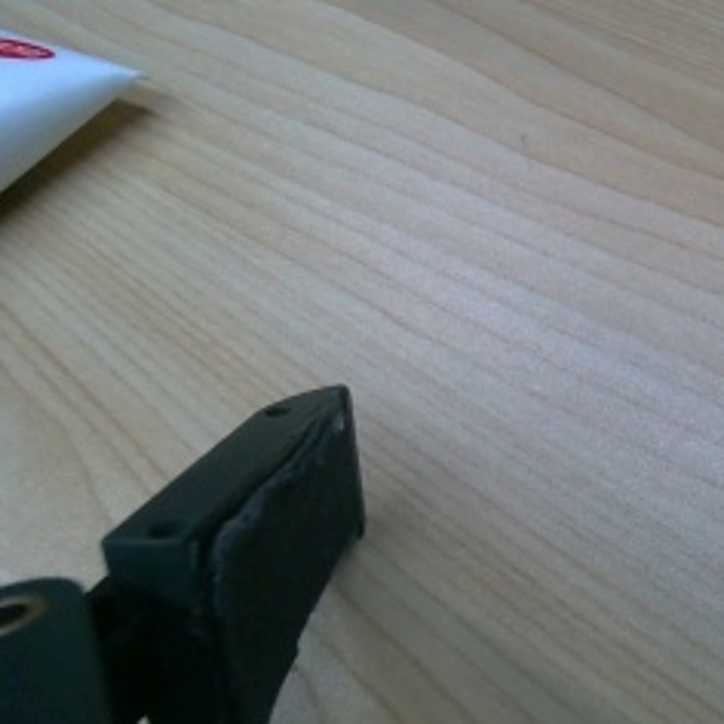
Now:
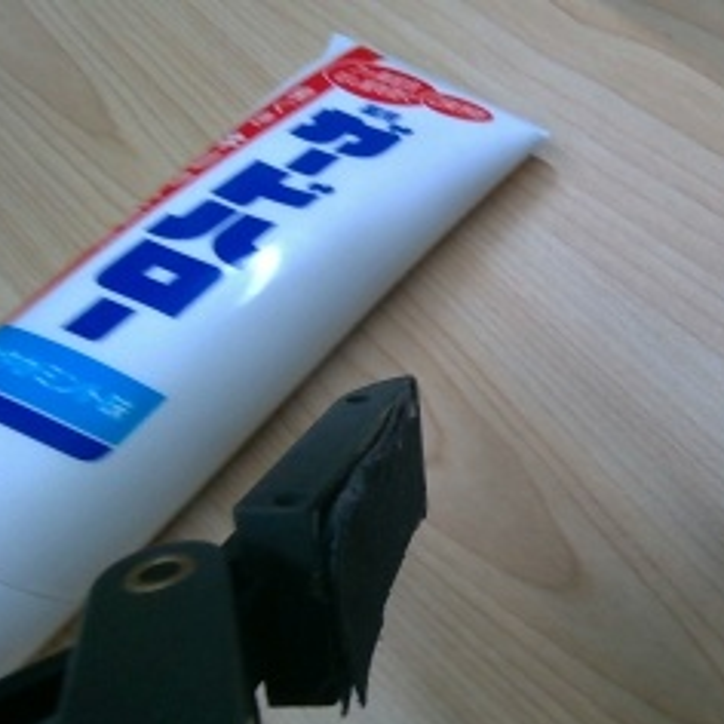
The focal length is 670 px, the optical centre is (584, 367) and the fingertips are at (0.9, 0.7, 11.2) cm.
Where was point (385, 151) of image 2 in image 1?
out of view
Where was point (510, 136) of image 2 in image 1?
[81, 75]
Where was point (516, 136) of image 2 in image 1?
[90, 75]
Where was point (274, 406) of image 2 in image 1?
out of view
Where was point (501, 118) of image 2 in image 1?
[69, 57]
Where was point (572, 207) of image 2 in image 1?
[181, 154]
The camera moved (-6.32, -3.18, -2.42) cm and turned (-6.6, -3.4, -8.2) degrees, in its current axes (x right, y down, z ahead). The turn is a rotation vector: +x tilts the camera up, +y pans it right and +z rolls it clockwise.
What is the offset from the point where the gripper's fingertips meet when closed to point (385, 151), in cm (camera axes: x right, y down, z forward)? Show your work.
In image 1: out of view, so can't triangulate
Estimated depth: about 13.6 cm
Right of the camera = (x - centre x) * depth / focal length = (385 - 584) * 13.6 / 670 = -4.0 cm
Down from the camera = (y - centre y) * depth / focal length = (151 - 367) * 13.6 / 670 = -4.4 cm
Offset = (right, down, depth) - fingertips = (-4.0, -4.4, 13.6) - (0.9, 0.7, 11.2) = (-4.9, -5.1, 2.4) cm
Between the fingers? no
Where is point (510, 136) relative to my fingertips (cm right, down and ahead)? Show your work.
In image 1: (81, 75)
Lens distortion: small
Corrected for the turn = (81, 75) rotated by (6.6, 3.4, 8.2) degrees = (163, -77)
Parallax in x = 163 - 510 = -347 px
Pixels from centre = 163 - 584 = -421 px
Depth = (focal length * move right - pixels from centre * move ahead) / parallax = (670 * (-6.32) - (-421) * (-2.42)) / (-347) = (-4234.4 - 1018.82) / (-347) = -5253.22 / (-347) = 15.1 cm
Right of the camera = (x - centre x) * depth / focal length = (510 - 584) * 15.1 / 670 = -1.7 cm
Down from the camera = (y - centre y) * depth / focal length = (136 - 367) * 15.1 / 670 = -5.2 cm
Offset = (right, down, depth) - fingertips = (-1.7, -5.2, 15.1) - (0.9, 0.7, 11.2) = (-2.6, -5.9, 3.9) cm
Between the fingers? no
